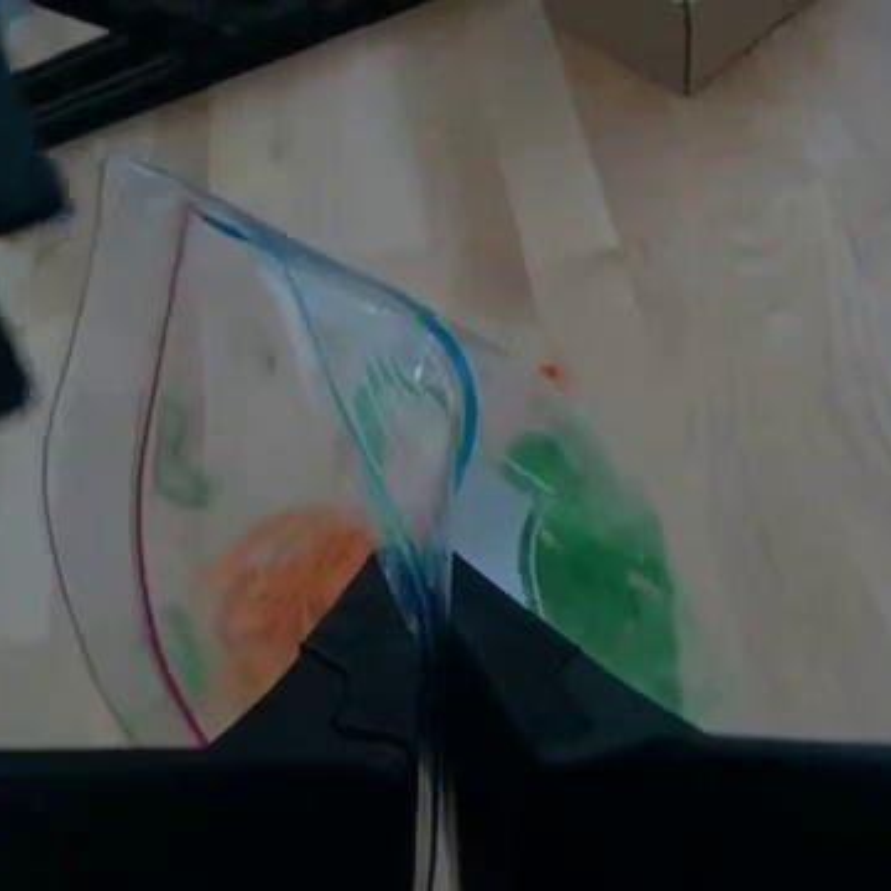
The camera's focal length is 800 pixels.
Which way and how far, horizontally and vertically, to line the fingers up with the cardboard box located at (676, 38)? Give it in mm. A rough figure will do. 150 millimeters to the right / 105 millimeters up
How far should I advance the hand so its fingertips are level with the cardboard box? Give it in mm. A rough figure will do. around 320 millimeters
